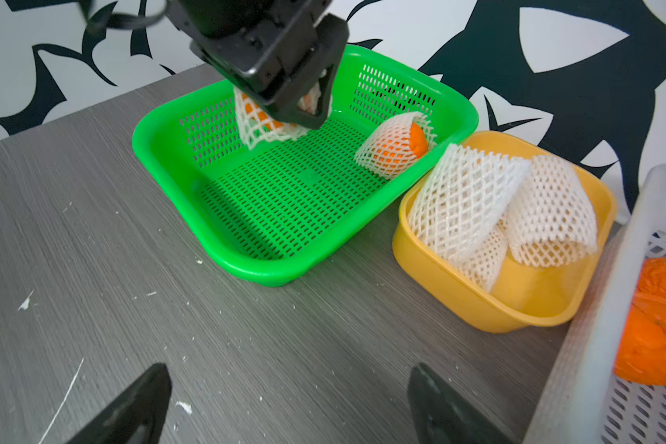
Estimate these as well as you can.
**Without touching the camera, which way should the yellow tub near (502, 317) be moved sideways so that it's centred horizontally in the frame?**
left

**For the sixth orange near (418, 144) to reach the green basket near (257, 268), which vertical direction in the image does it need to move?**
down

**Moving the green basket near (257, 268) so it sits at the sixth orange near (418, 144): farther from the camera, or closer to the camera?**
farther

**In comparison with the green basket near (257, 268), is the sixth orange near (418, 144) positioned left or right in the photo?**
right

